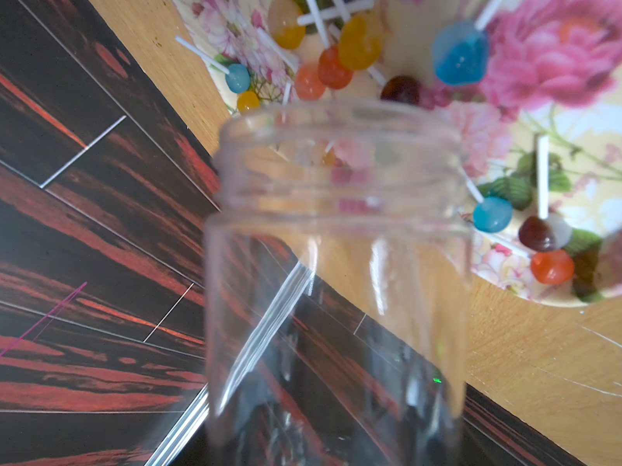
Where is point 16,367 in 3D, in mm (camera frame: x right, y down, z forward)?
(-334, 143, 316)

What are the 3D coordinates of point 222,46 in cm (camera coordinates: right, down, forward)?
(-4.6, -9.2, 14.2)

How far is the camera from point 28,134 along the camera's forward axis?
258 millimetres

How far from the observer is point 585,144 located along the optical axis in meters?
0.068

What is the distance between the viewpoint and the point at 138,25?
20.0 centimetres

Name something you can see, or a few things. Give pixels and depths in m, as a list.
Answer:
- flowered tray [590, 121]: 0.064 m
- candies [461, 57]: 0.069 m

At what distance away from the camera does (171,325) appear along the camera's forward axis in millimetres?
445

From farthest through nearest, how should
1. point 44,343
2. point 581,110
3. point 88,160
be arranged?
point 44,343 → point 88,160 → point 581,110

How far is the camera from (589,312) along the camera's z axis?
119 mm

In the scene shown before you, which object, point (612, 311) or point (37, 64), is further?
point (37, 64)

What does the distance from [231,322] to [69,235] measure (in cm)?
33.0

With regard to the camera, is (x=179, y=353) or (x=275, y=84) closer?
(x=275, y=84)

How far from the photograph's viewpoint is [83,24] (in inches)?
10.12

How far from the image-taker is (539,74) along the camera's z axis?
64 mm

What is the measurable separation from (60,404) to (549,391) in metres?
0.567

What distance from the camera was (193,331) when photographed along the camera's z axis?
0.484 metres

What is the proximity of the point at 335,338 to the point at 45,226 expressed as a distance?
1.175 feet

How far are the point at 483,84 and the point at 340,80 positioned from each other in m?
0.051
